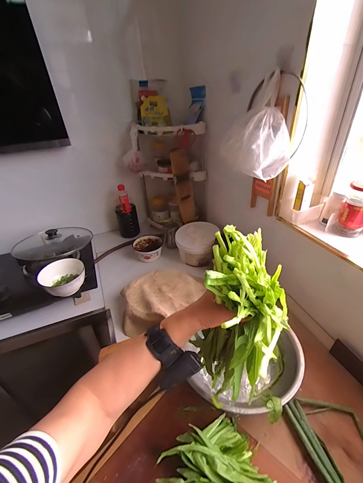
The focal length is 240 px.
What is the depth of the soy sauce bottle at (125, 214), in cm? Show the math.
Edges: (119, 184), (132, 238)
Actual size ≈ 29.7 cm
Size in the image = √((132 - 119)² + (238 - 184)²) = 56 px
Distance from the camera = focal length × actual size / size in the image = 240 × 29.7 / 56 = 127.3 cm
